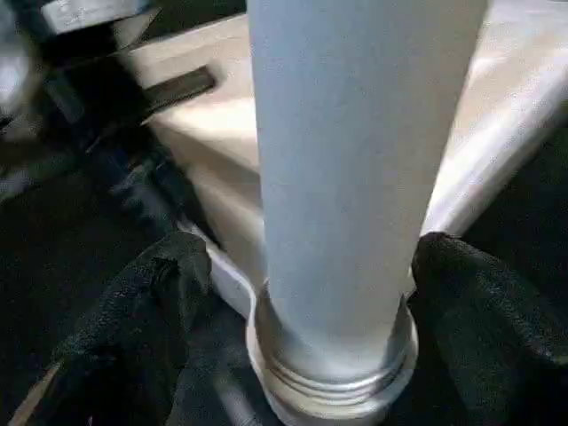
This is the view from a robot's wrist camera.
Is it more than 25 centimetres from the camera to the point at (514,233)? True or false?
false
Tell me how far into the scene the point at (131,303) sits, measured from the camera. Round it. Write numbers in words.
seven centimetres
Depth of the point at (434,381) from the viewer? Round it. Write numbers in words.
fourteen centimetres
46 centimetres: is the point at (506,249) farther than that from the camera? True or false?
false
